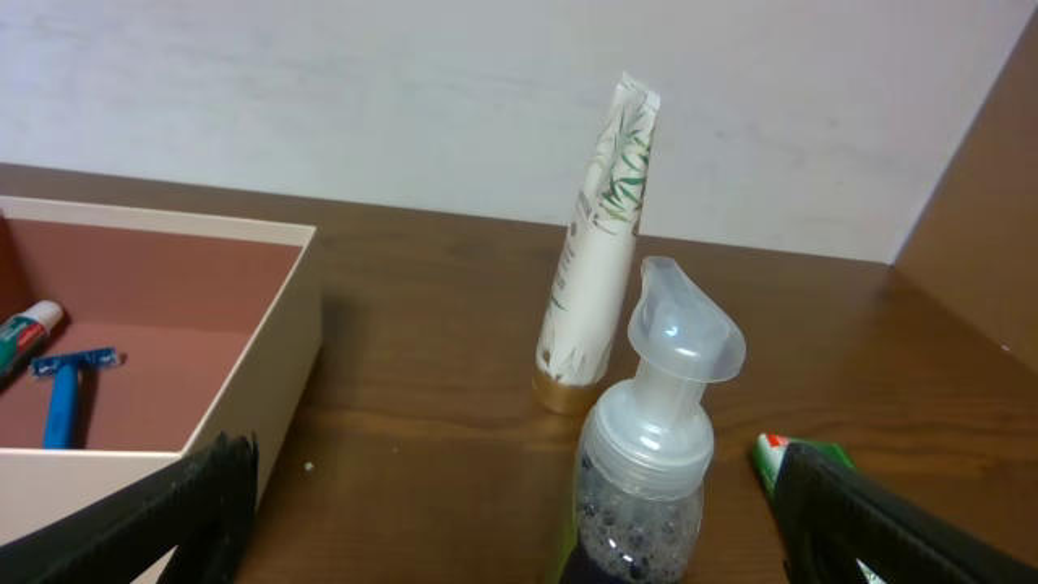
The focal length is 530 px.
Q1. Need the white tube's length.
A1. About 206 mm.

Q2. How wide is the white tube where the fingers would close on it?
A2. About 41 mm.

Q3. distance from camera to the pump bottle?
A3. About 165 mm.

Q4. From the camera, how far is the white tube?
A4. About 289 mm.

